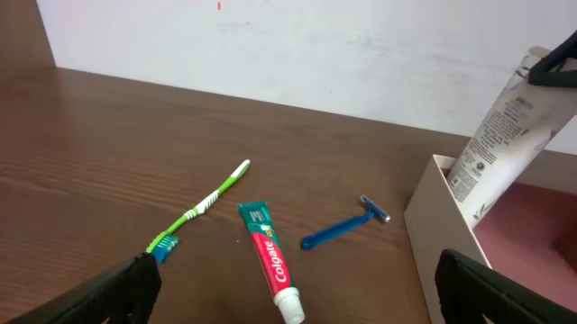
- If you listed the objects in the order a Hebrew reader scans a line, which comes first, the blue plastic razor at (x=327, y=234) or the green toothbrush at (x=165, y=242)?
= the blue plastic razor
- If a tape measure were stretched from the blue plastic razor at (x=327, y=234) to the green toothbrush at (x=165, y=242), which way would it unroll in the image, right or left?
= left
